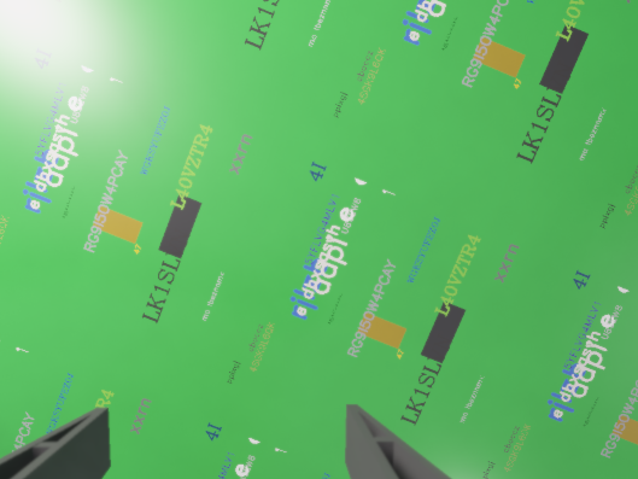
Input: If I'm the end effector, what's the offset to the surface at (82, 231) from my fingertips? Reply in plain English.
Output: You'd move 9 centimetres left, 6 centimetres up and 11 centimetres forward.
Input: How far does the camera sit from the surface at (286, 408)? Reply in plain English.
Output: The surface at (286, 408) sits about 21 centimetres away.
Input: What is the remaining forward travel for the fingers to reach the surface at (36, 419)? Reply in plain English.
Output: 11 centimetres in the pointing direction.
